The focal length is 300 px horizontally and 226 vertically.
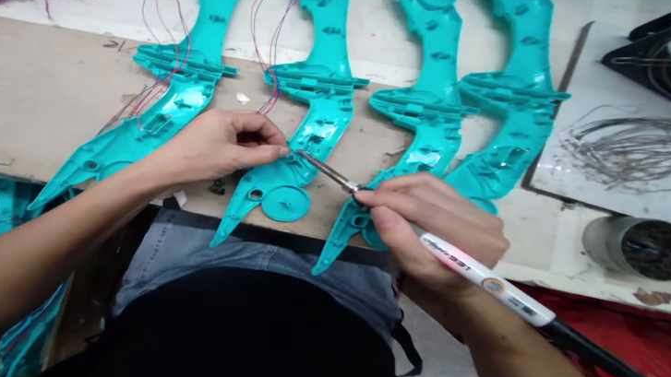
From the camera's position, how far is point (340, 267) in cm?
42.3

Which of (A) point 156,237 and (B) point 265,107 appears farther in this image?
(A) point 156,237

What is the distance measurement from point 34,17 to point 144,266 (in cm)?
40.5

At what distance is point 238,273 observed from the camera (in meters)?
1.037

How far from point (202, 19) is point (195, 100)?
0.377ft

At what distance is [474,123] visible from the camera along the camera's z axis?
33.2 cm

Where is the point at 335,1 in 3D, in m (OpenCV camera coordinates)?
(0.003, -0.253, 0.280)

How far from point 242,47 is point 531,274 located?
393 millimetres

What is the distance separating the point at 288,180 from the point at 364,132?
9.7cm

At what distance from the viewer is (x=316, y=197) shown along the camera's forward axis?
29.3 centimetres

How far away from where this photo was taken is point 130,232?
449 mm

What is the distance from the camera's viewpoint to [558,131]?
1.107ft

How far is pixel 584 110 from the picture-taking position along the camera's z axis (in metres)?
0.343

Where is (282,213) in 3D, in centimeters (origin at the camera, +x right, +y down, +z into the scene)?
(-5.1, 3.0, 28.1)

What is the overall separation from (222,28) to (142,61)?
0.303 feet

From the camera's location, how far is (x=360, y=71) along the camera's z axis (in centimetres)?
30.0

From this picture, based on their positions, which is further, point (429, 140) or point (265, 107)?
point (429, 140)

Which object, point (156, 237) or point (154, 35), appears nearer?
point (154, 35)

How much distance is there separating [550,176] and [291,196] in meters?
0.237

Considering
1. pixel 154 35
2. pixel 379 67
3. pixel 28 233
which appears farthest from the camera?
pixel 379 67

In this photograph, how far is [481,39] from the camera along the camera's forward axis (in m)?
0.339

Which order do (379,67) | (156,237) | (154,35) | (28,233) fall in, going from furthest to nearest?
(156,237), (379,67), (154,35), (28,233)

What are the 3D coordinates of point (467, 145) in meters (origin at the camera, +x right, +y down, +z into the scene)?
(0.123, -0.059, 0.331)
